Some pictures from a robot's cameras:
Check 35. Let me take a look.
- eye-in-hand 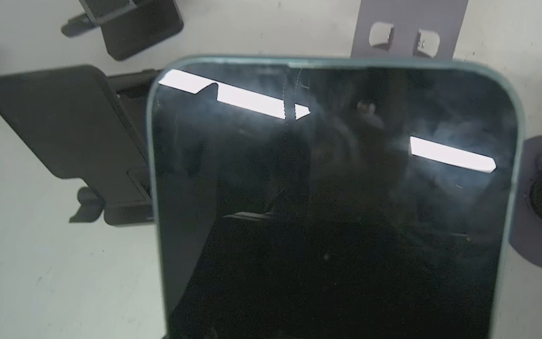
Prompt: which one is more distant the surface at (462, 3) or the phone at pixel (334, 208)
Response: The surface at (462, 3).

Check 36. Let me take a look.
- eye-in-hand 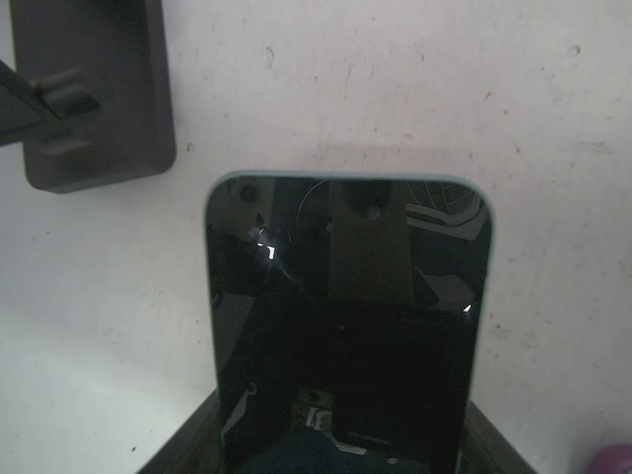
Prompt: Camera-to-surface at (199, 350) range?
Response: 115 mm.

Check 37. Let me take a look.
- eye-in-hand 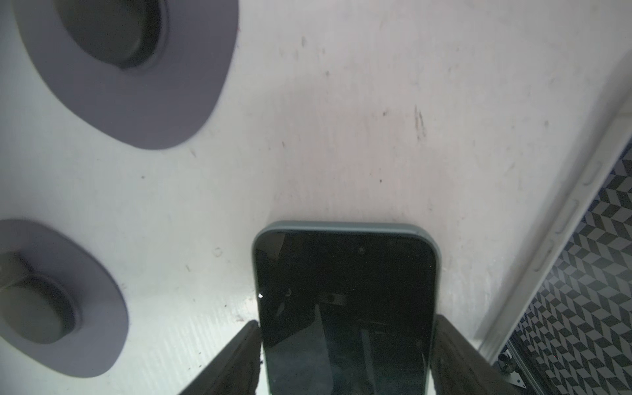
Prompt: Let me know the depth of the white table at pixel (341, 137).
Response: 81 mm.

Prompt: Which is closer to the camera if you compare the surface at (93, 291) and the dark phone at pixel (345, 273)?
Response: The dark phone at pixel (345, 273).

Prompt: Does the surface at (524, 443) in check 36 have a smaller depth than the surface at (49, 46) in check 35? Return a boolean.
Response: True

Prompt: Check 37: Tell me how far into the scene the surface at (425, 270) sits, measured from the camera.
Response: 81 mm.

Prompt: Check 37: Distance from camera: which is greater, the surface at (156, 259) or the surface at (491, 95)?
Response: The surface at (156, 259).

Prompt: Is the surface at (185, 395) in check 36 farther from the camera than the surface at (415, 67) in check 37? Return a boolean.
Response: True

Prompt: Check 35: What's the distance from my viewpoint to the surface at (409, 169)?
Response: 60 mm.

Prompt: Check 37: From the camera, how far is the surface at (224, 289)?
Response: 101 mm.

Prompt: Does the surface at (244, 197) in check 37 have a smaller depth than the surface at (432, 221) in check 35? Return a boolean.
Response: False

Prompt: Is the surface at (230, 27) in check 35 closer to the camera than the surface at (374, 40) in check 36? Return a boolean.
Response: False

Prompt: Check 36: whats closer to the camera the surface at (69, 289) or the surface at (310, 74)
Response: The surface at (310, 74).

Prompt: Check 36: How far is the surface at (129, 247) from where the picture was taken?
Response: 125 mm.

